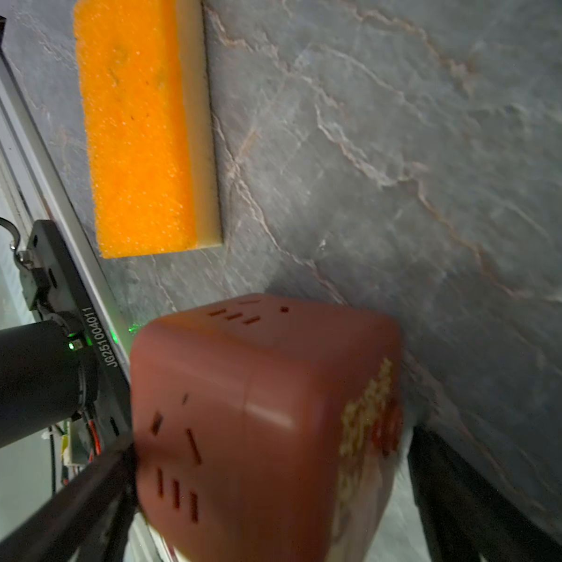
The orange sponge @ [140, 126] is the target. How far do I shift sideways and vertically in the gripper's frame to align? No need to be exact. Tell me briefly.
You'd move 5 cm to the left and 8 cm up.
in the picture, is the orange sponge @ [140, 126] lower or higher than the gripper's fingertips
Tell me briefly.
In the picture, the orange sponge @ [140, 126] appears higher than the gripper's fingertips.
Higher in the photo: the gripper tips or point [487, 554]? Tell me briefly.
The gripper tips are higher in the photo.
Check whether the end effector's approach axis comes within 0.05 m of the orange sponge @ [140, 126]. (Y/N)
N
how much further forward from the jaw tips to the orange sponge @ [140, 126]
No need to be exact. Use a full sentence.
The approach depth from the fingertips to the orange sponge @ [140, 126] is about 7 cm.
